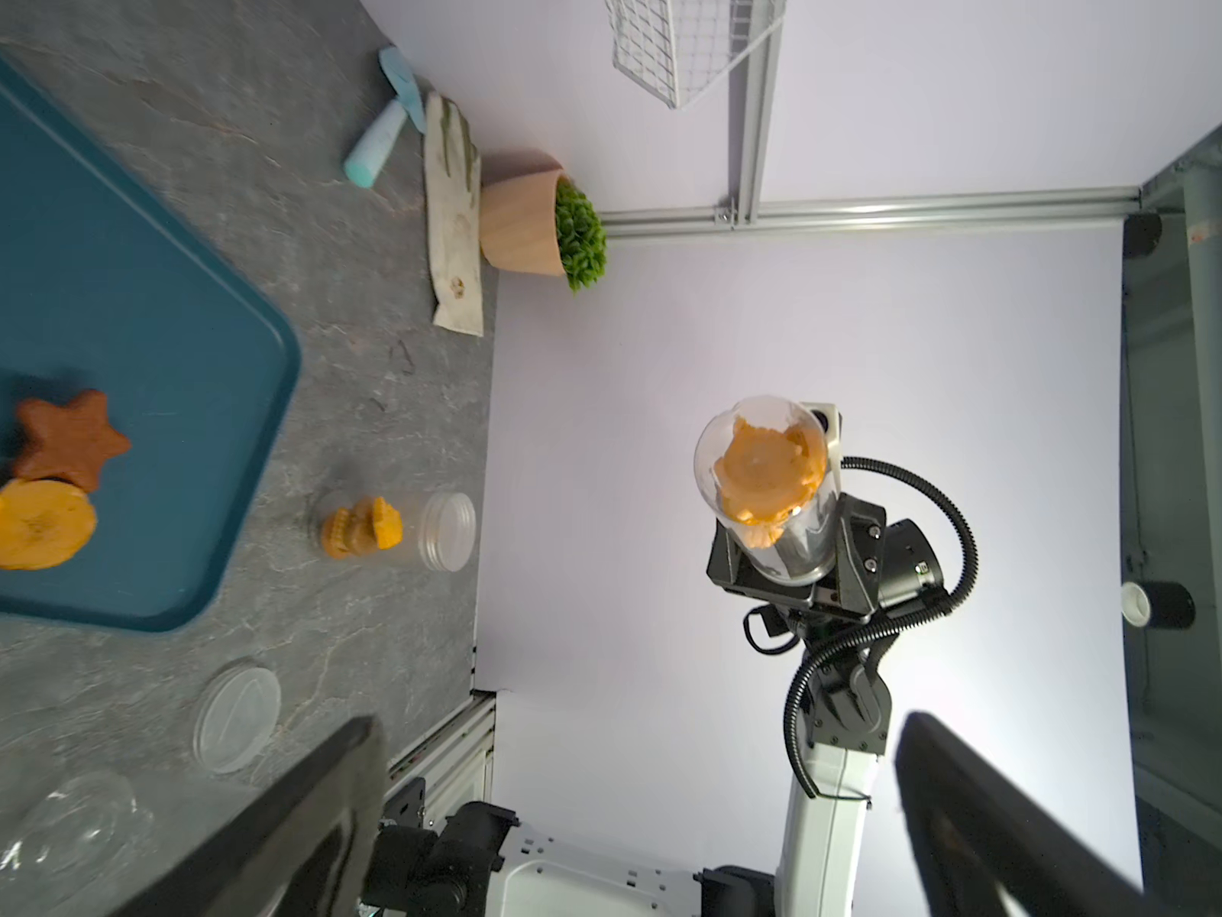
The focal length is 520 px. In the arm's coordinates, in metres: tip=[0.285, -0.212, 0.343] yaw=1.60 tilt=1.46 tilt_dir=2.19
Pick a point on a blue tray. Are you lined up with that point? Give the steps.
Blue tray: at (59, 291)
Where the gripper would land if lowered straight down: left of the picture
Gap right in the picture ≈ 0.109 m
Gap up in the picture ≈ 0.147 m
Picture right, in the arm's axes = (cos(yaw), sin(yaw)) = (cos(1.60), sin(1.60)) = (-0.029, 1.000)
Picture up, in the arm's axes = (-sin(yaw), cos(yaw)) = (-1.000, -0.029)
Move = gap right * picture right + gap up * picture up = 0.109 * (-0.029, 1.000) + 0.147 * (-1.000, -0.029) = (-0.150, 0.105) m
New position = tip + move = (0.285, -0.212) + (-0.150, 0.105) = (0.135, -0.107) m
Length of the move = sqrt((-0.150)^2 + 0.105^2) = 0.183 m
Lined up (within 0.02 m)? 0.183 >= 0.02, so no
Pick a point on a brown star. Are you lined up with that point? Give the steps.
Brown star: at (74, 441)
Where the gripper would land if lowered straight down: left of the picture
Gap right in the picture ≈ 0.113 m
Gap up in the picture ≈ 0.075 m
Picture right, in the arm's axes = (cos(yaw), sin(yaw)) = (cos(1.60), sin(1.60)) = (-0.029, 1.000)
Picture up, in the arm's axes = (-sin(yaw), cos(yaw)) = (-1.000, -0.029)
Move = gap right * picture right + gap up * picture up = 0.113 * (-0.029, 1.000) + 0.075 * (-1.000, -0.029) = (-0.078, 0.111) m
New position = tip + move = (0.285, -0.212) + (-0.078, 0.111) = (0.207, -0.101) m
Length of the move = sqrt((-0.078)^2 + 0.111^2) = 0.136 m
Lined up (within 0.02 m)? 0.136 >= 0.02, so no
